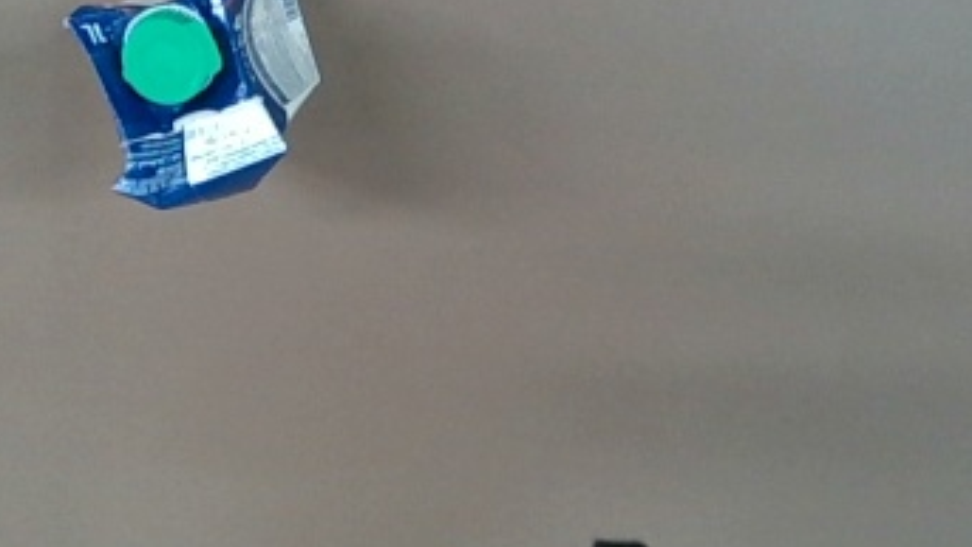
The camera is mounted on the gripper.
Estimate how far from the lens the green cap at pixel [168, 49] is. about 14.6 in
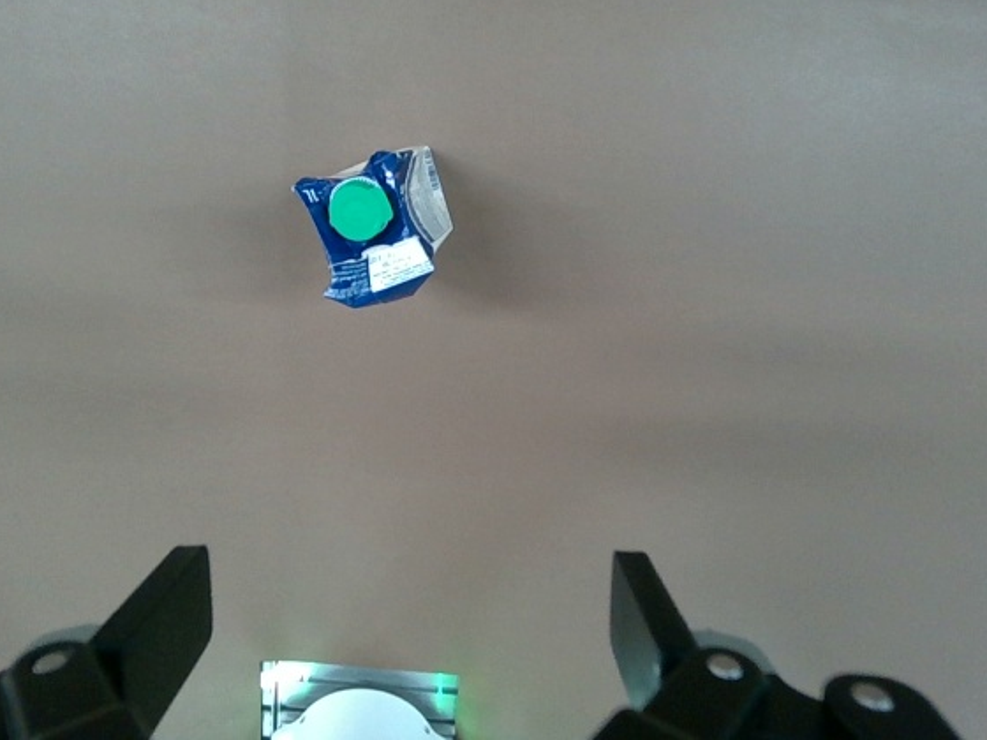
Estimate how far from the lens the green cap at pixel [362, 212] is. about 14.3 in
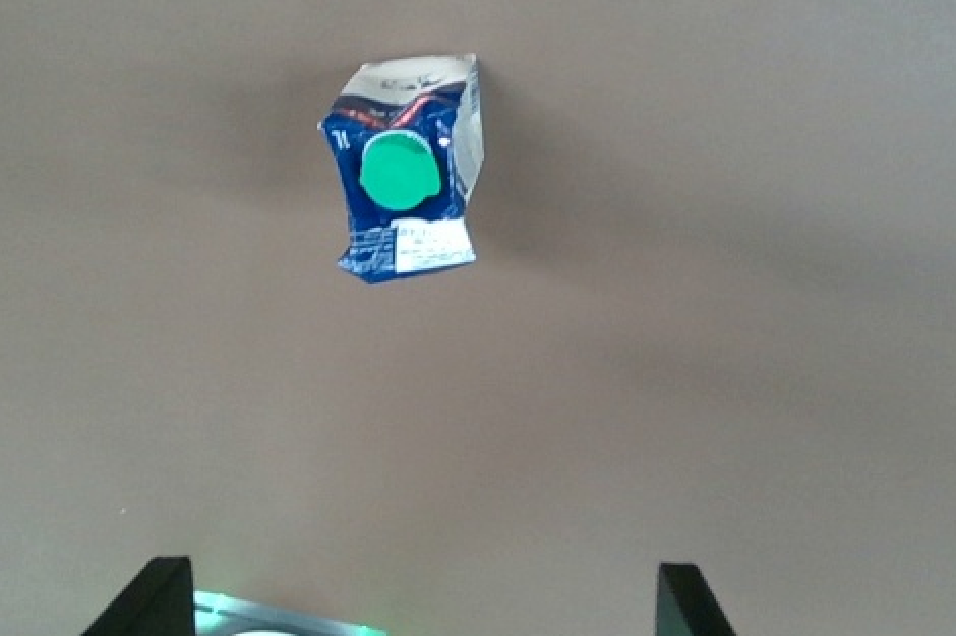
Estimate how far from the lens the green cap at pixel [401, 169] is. about 13.3 in
